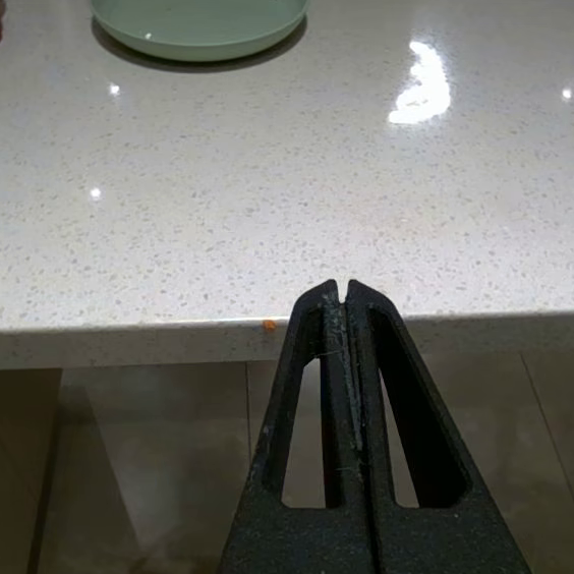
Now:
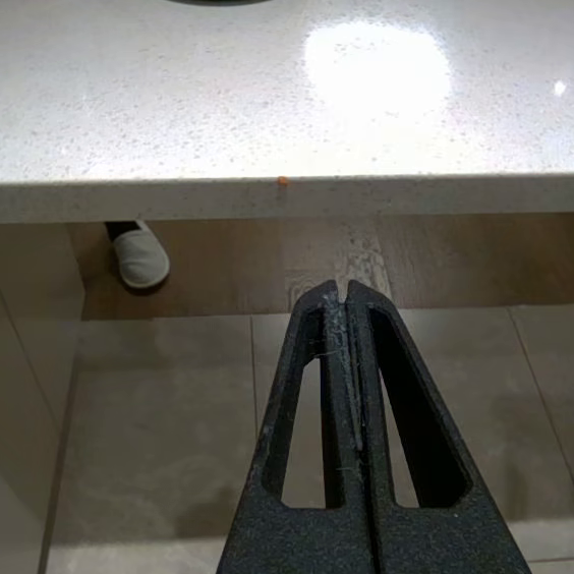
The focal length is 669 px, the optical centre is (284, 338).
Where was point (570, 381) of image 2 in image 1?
out of view
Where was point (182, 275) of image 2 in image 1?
hidden
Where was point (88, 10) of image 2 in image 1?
[43, 81]
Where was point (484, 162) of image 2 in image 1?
[519, 294]
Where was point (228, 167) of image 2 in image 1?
[201, 307]
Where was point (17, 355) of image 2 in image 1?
out of view
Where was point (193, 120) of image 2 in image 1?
[161, 237]
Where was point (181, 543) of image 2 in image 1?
out of view
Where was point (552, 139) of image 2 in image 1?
out of view
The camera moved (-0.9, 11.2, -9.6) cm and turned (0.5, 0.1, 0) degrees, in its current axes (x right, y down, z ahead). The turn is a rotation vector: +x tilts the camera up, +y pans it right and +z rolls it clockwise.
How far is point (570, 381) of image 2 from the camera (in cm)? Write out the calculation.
In image 1: out of view, so can't triangulate
Estimated depth ≈ 146.6 cm
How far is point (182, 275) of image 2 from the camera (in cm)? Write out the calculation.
In image 1: hidden, so can't triangulate
Estimated depth ≈ 164.5 cm
